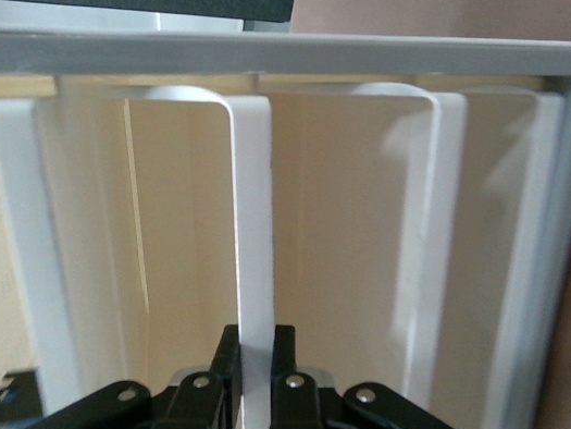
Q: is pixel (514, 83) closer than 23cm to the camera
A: yep
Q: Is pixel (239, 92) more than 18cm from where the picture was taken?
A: nope
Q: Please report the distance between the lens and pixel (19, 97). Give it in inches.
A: 4.7in
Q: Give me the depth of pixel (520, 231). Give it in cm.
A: 19.9cm
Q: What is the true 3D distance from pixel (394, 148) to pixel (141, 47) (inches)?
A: 4.4in
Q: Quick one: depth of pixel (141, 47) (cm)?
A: 12.2cm
